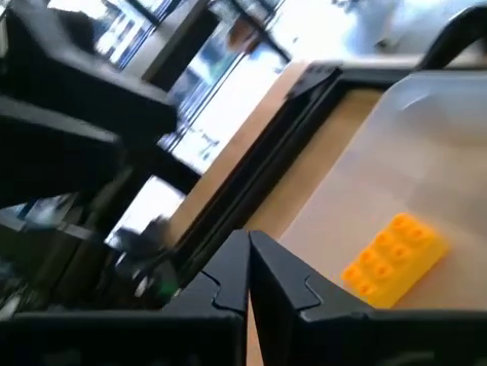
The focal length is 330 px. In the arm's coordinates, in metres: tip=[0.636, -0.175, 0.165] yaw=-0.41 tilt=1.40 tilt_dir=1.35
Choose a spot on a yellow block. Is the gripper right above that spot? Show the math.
Yellow block: pixel (407, 248)
Going straight down, the gripper lands at: (250, 242)
Error right in the image: about 0.018 m
Error up in the image: about 0.073 m
Image right, in the arm's axes = (cos(yaw), sin(yaw)) = (cos(-0.41), sin(-0.41)) = (0.917, -0.399)
Image up, in the arm's axes = (-sin(yaw), cos(yaw)) = (0.399, 0.917)
Move = error right * image right + error up * image up = 0.018 * (0.917, -0.399) + 0.073 * (0.399, 0.917) = (0.046, 0.060) m
New position = tip + move = (0.636, -0.175) + (0.046, 0.060) = (0.682, -0.115) m
Distance to move = sqrt(0.046^2 + 0.060^2) = 0.076 m
Lined up (within 0.02 m)? 0.076 >= 0.02, so no
